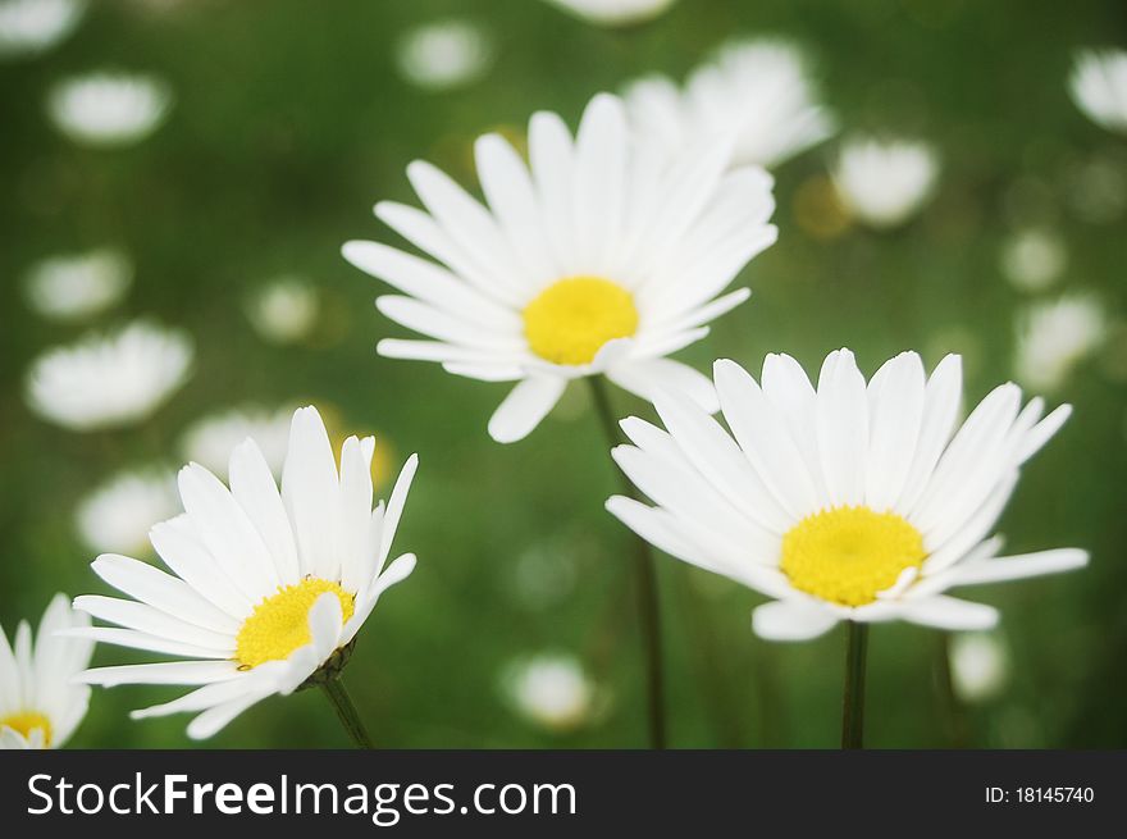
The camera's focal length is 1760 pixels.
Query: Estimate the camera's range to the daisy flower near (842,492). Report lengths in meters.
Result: The camera is 0.194 meters from the daisy flower near (842,492).
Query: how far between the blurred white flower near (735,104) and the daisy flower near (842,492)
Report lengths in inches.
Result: Just about 6.2 inches.
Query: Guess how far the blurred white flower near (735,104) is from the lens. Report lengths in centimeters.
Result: About 33.6 centimeters.
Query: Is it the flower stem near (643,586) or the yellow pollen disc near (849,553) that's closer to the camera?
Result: Looks like the yellow pollen disc.
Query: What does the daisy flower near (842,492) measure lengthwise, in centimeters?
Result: 5.0 centimeters or so.
